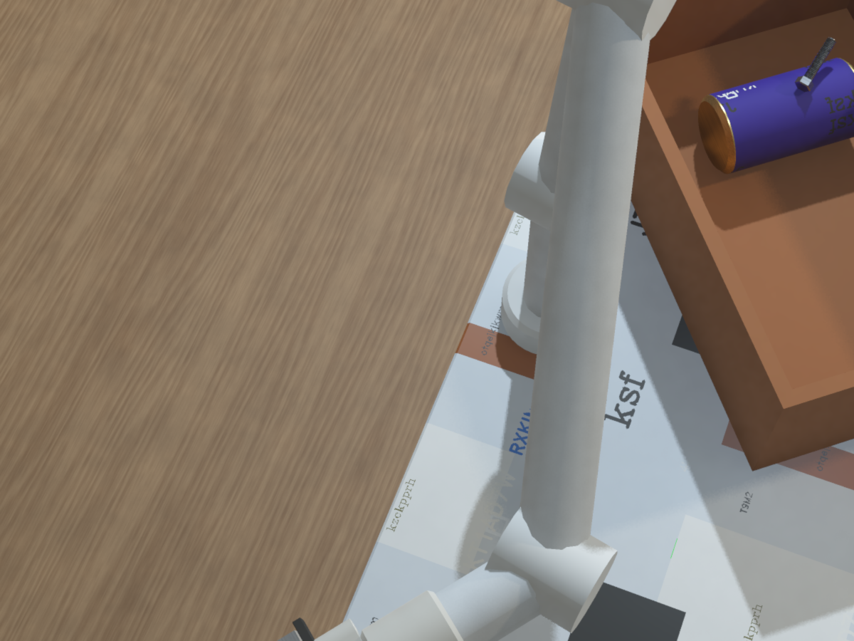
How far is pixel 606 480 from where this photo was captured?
1.161 metres

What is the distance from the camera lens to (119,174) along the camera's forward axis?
84.88 inches

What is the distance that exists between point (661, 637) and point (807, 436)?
18.1cm

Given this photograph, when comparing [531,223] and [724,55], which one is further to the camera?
[724,55]

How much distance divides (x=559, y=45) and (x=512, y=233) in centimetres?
104.9

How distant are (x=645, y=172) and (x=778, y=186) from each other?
0.133 m

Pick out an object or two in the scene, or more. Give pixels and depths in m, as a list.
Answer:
- bolt [813, 70]: 1.225 m

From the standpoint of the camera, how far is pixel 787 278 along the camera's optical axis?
4.040 ft

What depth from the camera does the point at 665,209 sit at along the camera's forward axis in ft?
3.888

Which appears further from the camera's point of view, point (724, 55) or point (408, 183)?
point (408, 183)

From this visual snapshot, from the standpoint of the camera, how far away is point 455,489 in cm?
115.9

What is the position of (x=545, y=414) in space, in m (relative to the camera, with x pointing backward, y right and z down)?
(-0.923, 0.071, 0.056)

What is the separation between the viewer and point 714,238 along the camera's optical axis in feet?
3.656

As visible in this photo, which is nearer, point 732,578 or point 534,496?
point 534,496

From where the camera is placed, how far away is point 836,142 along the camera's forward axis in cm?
128.7

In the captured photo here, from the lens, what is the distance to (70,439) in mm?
1981

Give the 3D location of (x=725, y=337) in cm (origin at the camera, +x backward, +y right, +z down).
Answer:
(-113.2, 21.8, 1.2)

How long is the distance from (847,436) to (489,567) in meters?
0.360
